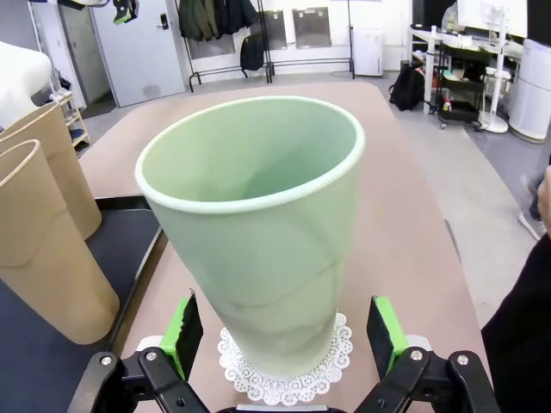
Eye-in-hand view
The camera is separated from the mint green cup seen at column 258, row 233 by 8.7 centimeters.
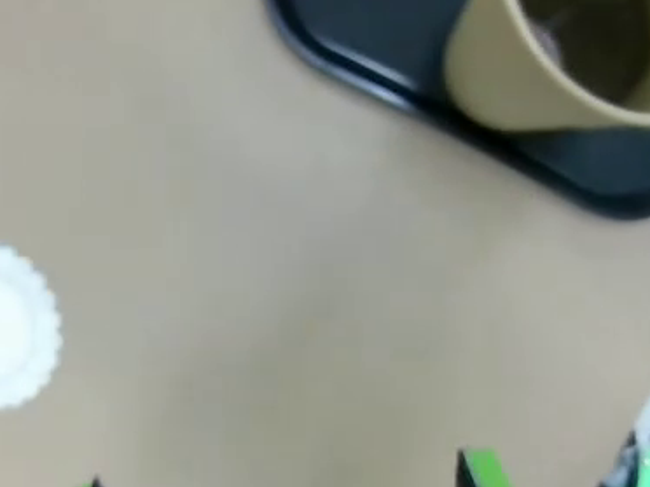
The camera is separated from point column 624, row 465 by 45.8 centimeters.
